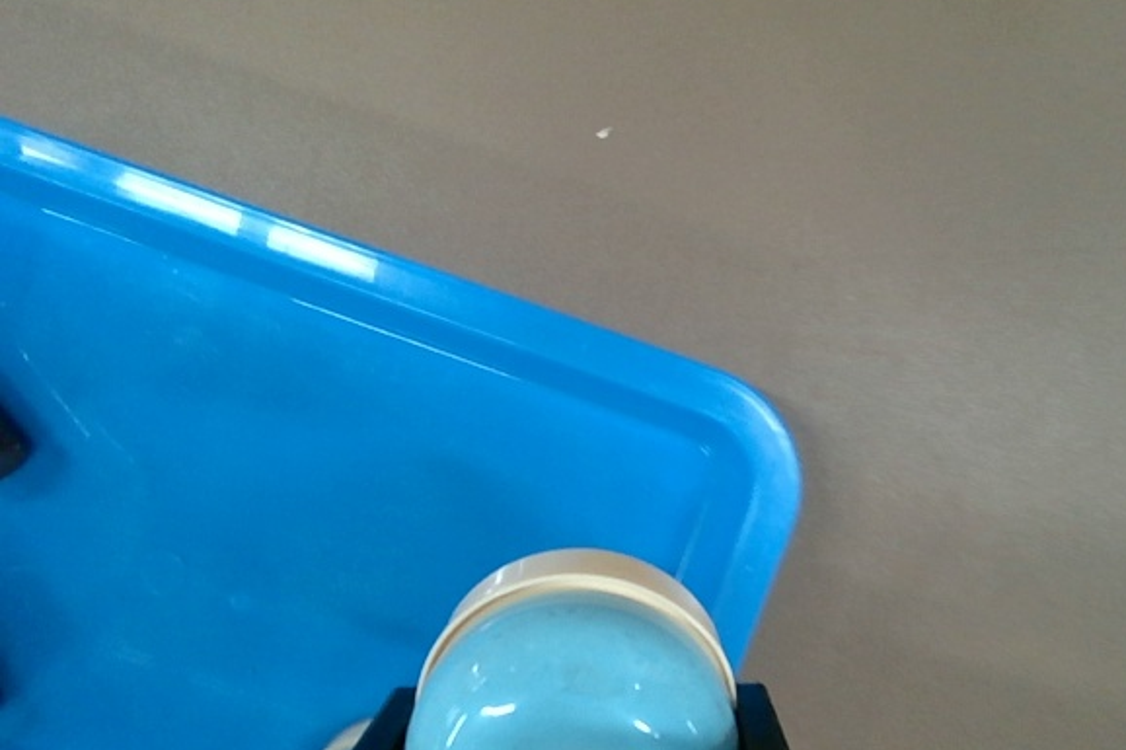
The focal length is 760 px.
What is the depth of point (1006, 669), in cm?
25.5
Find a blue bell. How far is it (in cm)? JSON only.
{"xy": [573, 729], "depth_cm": 11.6}
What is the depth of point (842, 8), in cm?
23.9
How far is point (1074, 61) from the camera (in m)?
0.236
